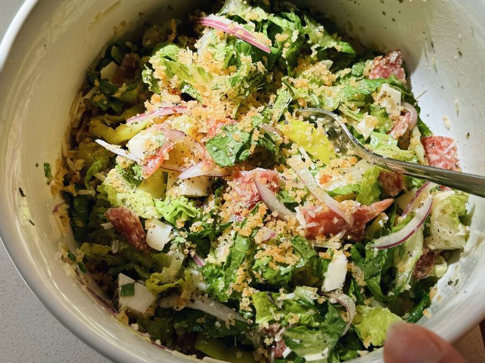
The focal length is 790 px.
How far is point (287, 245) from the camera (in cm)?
36.5
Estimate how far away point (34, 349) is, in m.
0.392
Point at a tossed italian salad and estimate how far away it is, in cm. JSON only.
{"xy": [254, 188], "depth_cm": 37.4}
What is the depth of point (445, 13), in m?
0.375
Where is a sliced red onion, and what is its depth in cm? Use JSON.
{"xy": [206, 307], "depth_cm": 36.1}
